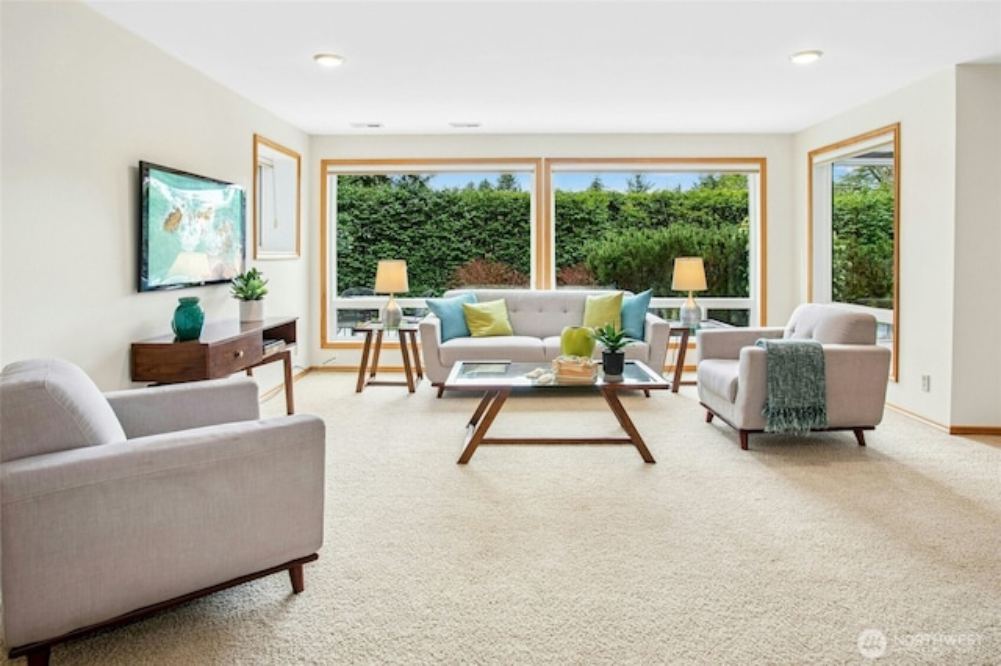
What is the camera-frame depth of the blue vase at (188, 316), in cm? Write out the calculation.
Edges: (188, 296), (188, 341)
Physical span parallel to the image plane ≈ 23.8 cm
Span in pixels = 341 − 296 = 45 px
Focal length ≈ 740 px
Depth = focal length × physical span ÷ span in pixels = 740 × 23.8 ÷ 45 = 391.4 cm
